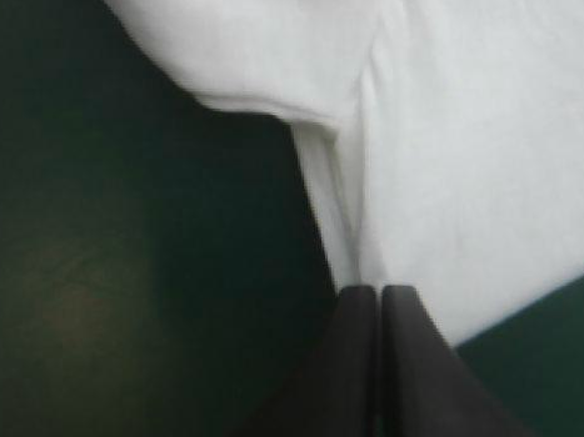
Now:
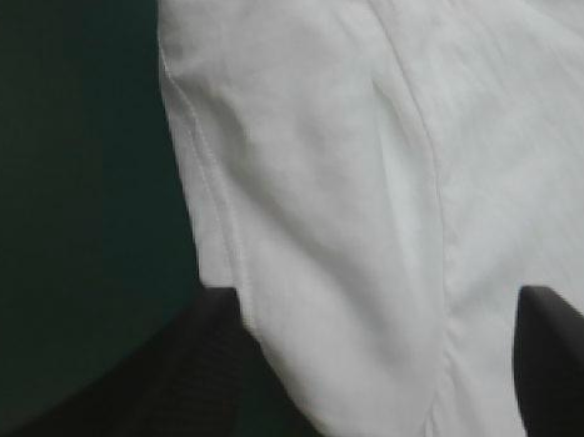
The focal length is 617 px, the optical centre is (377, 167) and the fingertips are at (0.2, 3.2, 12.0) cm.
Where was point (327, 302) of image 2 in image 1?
out of view
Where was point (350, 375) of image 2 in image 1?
out of view
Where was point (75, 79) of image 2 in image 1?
out of view
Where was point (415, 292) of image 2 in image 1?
out of view
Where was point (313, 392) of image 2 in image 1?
[161, 20]
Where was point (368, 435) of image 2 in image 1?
[261, 89]
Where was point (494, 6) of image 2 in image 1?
out of view
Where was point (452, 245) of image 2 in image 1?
out of view
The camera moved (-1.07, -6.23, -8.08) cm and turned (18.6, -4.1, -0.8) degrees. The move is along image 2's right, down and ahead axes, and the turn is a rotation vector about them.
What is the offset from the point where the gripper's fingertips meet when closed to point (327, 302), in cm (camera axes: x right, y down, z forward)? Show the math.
Match in image 1: out of view, so can't triangulate
Estimated depth ≈ 20.6 cm
Right of the camera = (x − centre x) × depth / focal length = (327 − 377) × 20.6 / 617 = -1.7 cm
Down from the camera = (y − centre y) × depth / focal length = (302 − 167) × 20.6 / 617 = 4.5 cm
Offset = (right, down, depth) − fingertips = (-1.7, 4.5, 20.6) − (0.2, 3.2, 12.0) = (-1.9, 1.3, 8.6) cm
Between the fingers? no
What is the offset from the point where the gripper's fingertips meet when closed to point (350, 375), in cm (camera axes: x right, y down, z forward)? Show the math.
Match in image 1: out of view, so can't triangulate
Estimated depth ≈ 20.1 cm
Right of the camera = (x − centre x) × depth / focal length = (350 − 377) × 20.1 / 617 = -0.9 cm
Down from the camera = (y − centre y) × depth / focal length = (375 − 167) × 20.1 / 617 = 6.8 cm
Offset = (right, down, depth) − fingertips = (-0.9, 6.8, 20.1) − (0.2, 3.2, 12.0) = (-1.1, 3.6, 8.1) cm
Between the fingers? no
